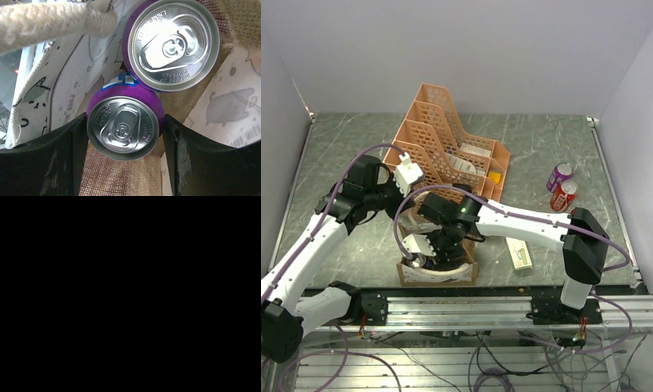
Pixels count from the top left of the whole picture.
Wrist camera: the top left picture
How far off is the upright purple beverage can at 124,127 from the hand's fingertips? ~33 millimeters
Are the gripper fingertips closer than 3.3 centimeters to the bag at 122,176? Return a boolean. false
